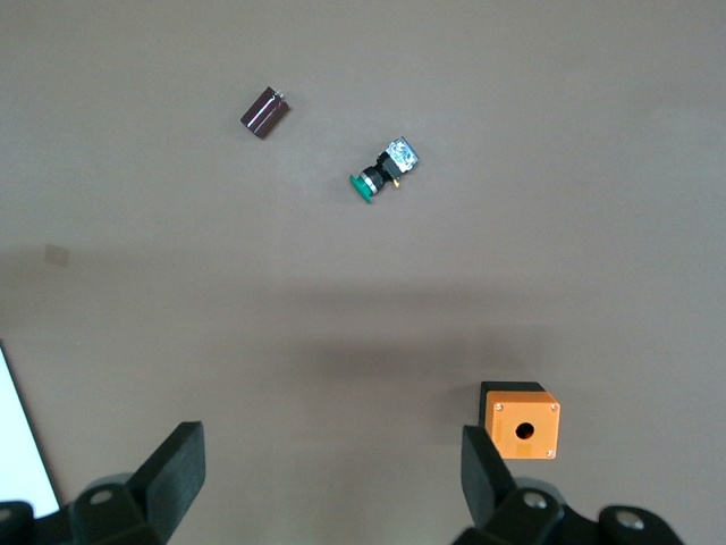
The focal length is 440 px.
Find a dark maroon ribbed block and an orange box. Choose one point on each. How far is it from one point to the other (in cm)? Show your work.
Dark maroon ribbed block: pixel (270, 107), depth ≈ 49.6 cm
Orange box: pixel (517, 411), depth ≈ 51.1 cm
Offset in the image plane ≈ 45.2 cm
Depth offset = 51.1 - 49.6 = 1.5 cm
Total distance = sqrt(offset in the image plane^2 + depth offset^2) = sqrt(45.2^2 + 1.5^2) = 45.2 cm
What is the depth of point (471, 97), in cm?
51.2
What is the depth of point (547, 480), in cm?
58.8
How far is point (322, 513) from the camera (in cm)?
60.0
